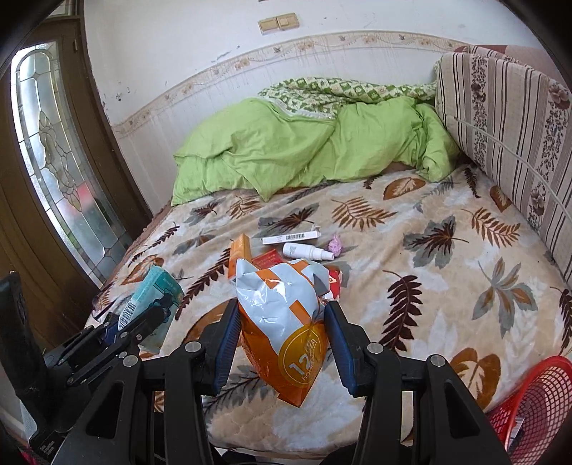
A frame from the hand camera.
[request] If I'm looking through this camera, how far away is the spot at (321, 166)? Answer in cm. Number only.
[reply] 67.2
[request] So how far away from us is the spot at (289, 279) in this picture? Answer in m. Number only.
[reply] 0.105
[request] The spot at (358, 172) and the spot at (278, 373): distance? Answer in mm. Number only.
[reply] 654
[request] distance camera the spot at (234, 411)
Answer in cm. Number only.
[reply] 22.5
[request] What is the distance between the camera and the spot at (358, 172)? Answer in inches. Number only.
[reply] 24.7
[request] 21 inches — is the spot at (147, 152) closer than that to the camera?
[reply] no
